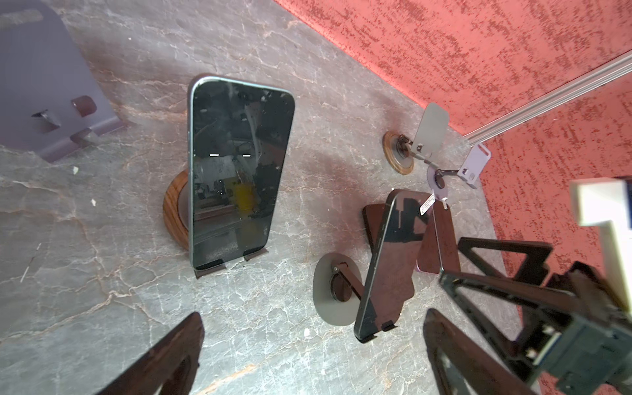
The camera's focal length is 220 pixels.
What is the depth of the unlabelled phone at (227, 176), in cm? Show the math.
Physical size ~ 15.0 cm
Endpoints: (211, 270), (244, 81)
Size in the image = sqrt((244 - 211)**2 + (270 - 81)**2) = 192 px
Depth = focal length * physical size / size in the image = 220 * 15.0 / 192 = 17.2 cm
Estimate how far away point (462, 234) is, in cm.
53.6
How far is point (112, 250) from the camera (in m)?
0.183
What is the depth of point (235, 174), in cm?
16.3
